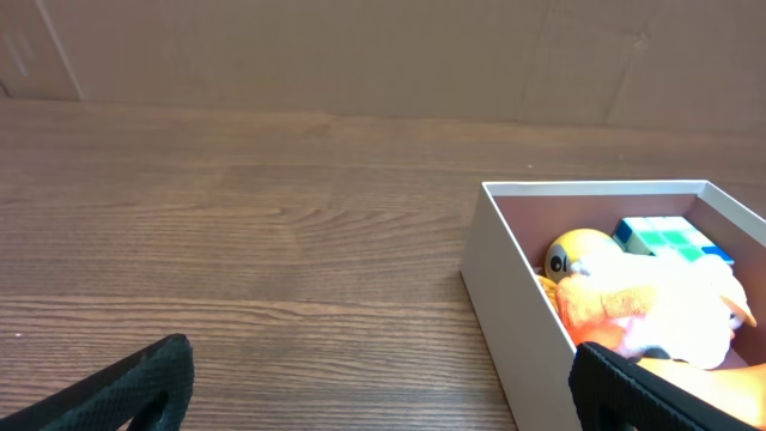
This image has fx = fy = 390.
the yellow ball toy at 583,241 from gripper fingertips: 25 cm
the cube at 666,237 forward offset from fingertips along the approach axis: 20 cm
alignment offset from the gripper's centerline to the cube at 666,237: right 22 cm; down 8 cm
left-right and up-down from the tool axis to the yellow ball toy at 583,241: right 15 cm; down 8 cm
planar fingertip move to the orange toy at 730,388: right 18 cm; down 10 cm
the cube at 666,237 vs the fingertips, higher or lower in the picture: higher
